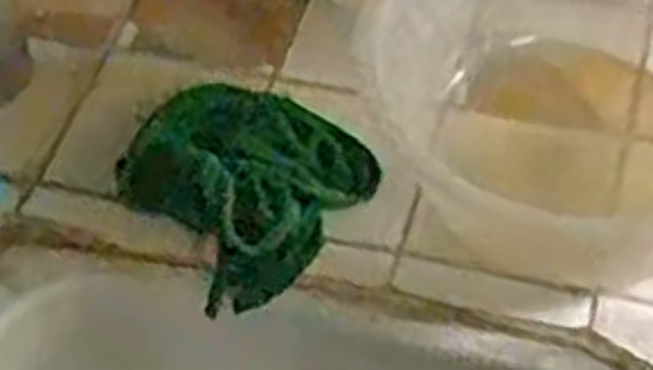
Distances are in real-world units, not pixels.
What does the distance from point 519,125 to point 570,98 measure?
0.039 metres

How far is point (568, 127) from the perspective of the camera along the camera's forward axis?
2.391 feet

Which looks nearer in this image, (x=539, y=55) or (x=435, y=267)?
(x=435, y=267)

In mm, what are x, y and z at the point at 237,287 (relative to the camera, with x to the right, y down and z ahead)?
(-48, 55, 685)

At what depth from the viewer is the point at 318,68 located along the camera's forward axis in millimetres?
782

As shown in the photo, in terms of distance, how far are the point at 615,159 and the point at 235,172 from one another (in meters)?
0.213

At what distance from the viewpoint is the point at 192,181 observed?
709mm

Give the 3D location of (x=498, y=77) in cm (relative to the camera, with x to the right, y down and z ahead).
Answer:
(10.2, -6.3, 74.1)

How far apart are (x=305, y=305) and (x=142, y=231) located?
10.7cm

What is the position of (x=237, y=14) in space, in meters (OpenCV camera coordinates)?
(-0.057, -0.109, 0.817)

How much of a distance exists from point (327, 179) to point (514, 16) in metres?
0.194

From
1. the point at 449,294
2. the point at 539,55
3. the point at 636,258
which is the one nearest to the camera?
the point at 636,258

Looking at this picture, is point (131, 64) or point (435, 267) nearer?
point (435, 267)

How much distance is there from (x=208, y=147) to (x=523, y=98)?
0.187m

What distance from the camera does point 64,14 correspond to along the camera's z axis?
812 mm

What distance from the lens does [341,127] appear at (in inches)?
29.80

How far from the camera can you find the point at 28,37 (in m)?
0.803

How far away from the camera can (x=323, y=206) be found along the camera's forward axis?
2.330ft

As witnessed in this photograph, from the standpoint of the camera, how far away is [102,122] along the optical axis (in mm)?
781

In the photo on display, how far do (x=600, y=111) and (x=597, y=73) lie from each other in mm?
27

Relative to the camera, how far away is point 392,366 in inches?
26.59

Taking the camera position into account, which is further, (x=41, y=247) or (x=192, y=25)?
(x=192, y=25)

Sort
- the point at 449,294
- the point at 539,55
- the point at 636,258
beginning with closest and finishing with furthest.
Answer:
the point at 636,258, the point at 449,294, the point at 539,55
